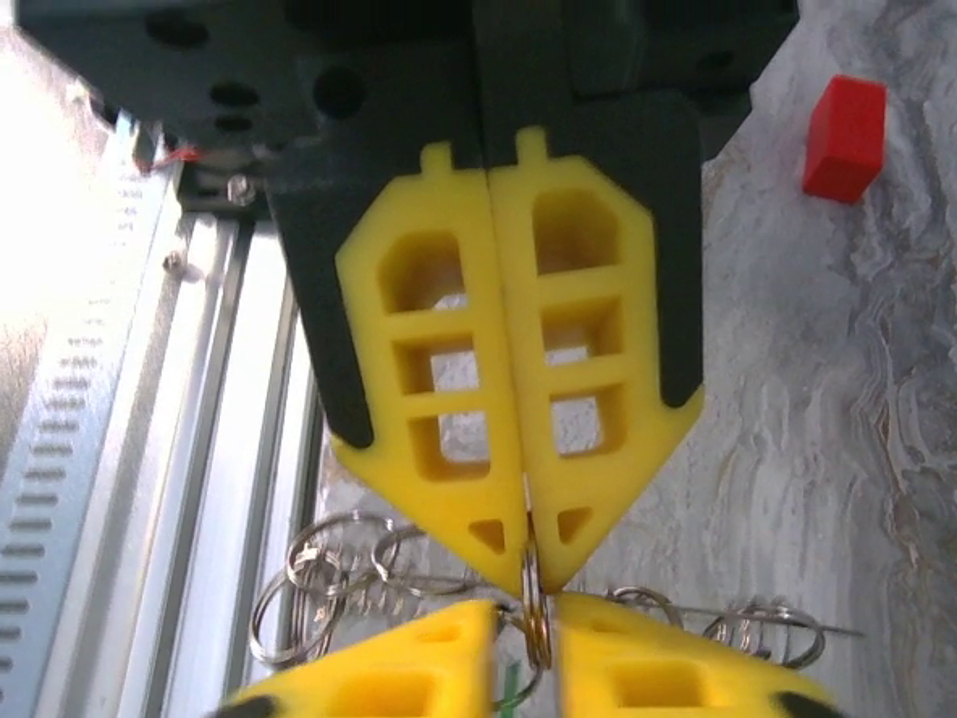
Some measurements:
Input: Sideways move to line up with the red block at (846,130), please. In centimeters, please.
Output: right: 16.9
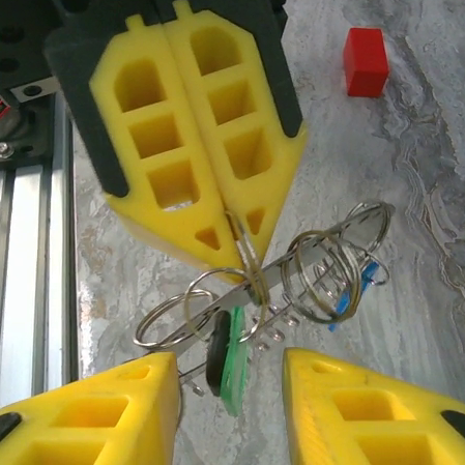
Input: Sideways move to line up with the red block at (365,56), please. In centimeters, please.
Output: right: 12.0
